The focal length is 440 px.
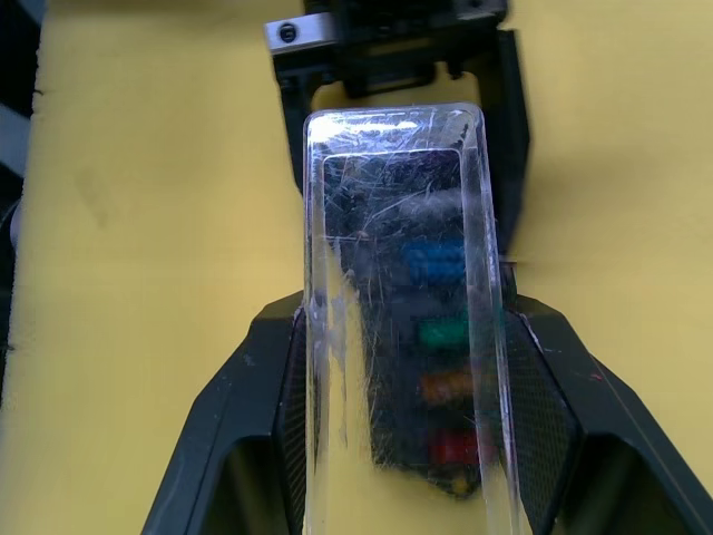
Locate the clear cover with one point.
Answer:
[396,223]

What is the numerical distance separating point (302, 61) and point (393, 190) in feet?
0.231

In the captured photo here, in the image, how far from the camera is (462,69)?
164 millimetres

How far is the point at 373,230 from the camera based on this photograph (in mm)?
97

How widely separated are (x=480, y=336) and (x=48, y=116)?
0.733ft

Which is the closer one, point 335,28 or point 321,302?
point 321,302

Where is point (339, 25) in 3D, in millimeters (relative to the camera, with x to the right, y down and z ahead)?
(-5, -72, 128)

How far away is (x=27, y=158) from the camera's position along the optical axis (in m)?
0.200

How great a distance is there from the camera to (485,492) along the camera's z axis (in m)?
0.085

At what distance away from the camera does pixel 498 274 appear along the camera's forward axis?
0.094m

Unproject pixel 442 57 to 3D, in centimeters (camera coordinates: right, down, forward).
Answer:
(3.2, -7.7, 15.8)

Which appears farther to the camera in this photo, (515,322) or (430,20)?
(430,20)

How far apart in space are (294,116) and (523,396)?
121mm

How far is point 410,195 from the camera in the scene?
9.8 cm

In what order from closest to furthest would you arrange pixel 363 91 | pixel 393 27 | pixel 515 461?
pixel 515 461
pixel 393 27
pixel 363 91

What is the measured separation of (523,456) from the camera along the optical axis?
7.4cm

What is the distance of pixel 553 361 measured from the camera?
6.7 centimetres
